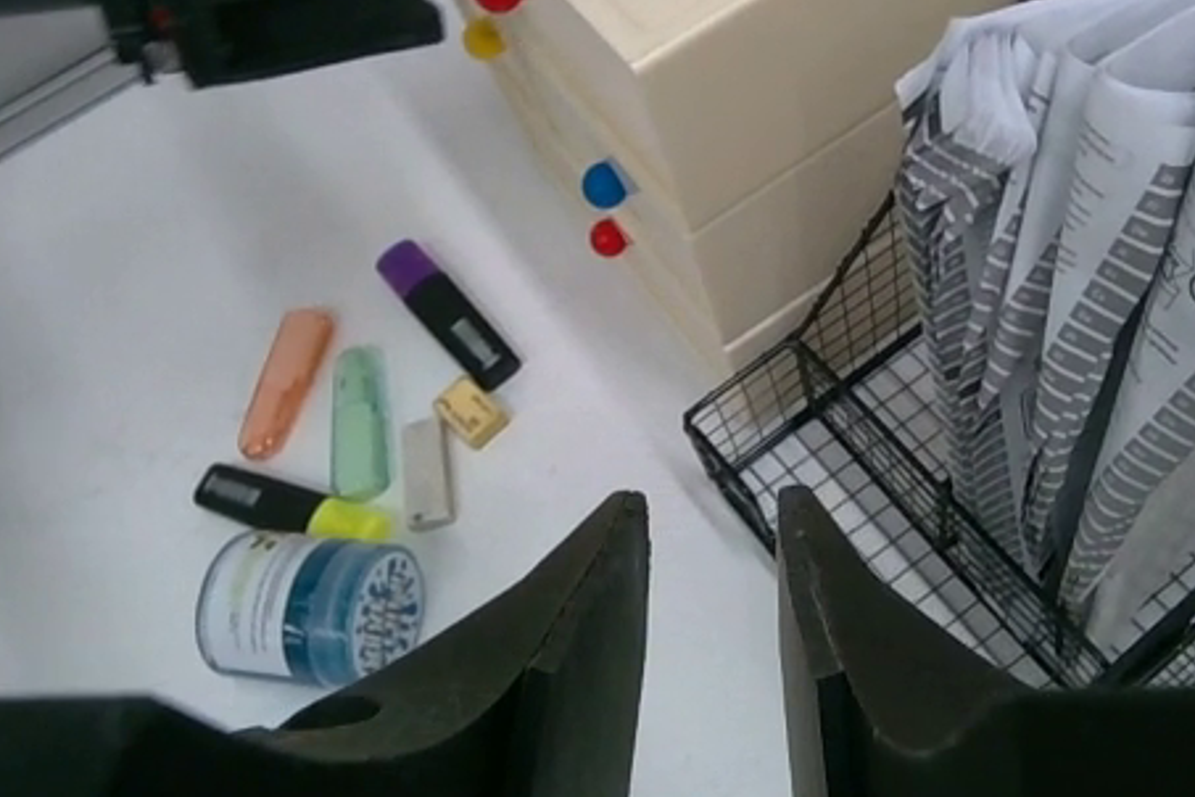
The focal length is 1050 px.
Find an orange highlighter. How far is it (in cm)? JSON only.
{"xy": [307, 328], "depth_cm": 54.7}
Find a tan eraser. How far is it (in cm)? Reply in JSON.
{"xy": [465, 407], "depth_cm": 51.3}
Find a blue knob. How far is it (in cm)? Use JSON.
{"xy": [605, 191], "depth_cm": 42.2}
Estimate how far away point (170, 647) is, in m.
0.486
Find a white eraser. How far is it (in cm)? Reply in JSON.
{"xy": [431, 500], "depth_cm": 49.4}
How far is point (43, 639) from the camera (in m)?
0.497
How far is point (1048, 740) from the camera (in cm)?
3.3
